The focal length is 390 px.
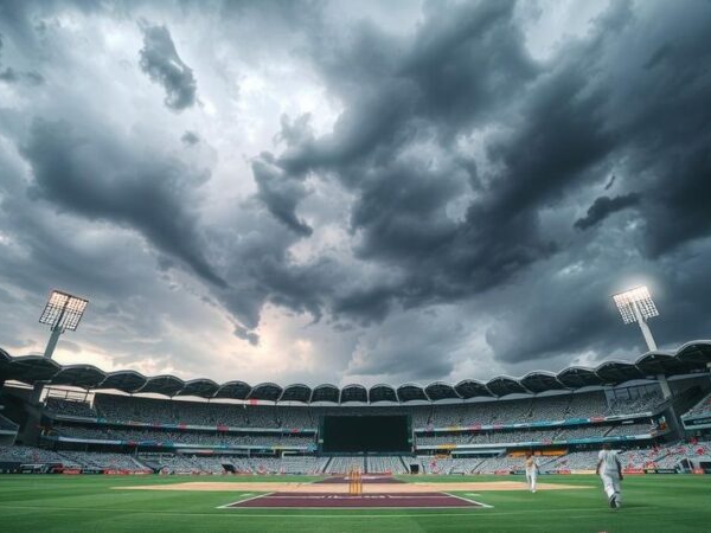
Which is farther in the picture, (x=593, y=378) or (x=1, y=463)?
(x=593, y=378)

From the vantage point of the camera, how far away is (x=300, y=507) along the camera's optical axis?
48.0 feet

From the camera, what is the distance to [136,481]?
38143mm

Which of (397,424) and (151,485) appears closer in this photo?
(151,485)

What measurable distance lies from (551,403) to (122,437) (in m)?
80.8

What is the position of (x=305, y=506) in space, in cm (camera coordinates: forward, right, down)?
(1495, -190, 915)

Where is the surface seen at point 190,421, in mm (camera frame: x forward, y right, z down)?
(80518, -33653, 31595)

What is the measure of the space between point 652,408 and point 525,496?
58.4 metres

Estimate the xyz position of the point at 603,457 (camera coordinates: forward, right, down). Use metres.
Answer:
(11.98, 7.70, 5.92)

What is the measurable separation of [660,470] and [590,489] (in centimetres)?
3669

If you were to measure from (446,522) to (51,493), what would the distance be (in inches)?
925

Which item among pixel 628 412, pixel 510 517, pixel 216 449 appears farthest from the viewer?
pixel 216 449

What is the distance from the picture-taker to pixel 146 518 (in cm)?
1213

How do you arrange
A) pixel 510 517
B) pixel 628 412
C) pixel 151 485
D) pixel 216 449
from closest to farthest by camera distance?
pixel 510 517 < pixel 151 485 < pixel 628 412 < pixel 216 449

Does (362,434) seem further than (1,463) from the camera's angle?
Yes

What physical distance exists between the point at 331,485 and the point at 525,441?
53.7m

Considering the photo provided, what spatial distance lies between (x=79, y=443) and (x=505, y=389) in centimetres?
7807

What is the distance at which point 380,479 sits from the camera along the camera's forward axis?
146ft

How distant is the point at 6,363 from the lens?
57.9 m

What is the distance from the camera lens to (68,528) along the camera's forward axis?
392 inches

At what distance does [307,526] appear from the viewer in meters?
10.2

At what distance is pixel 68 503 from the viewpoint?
16.4m

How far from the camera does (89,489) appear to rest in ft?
83.5
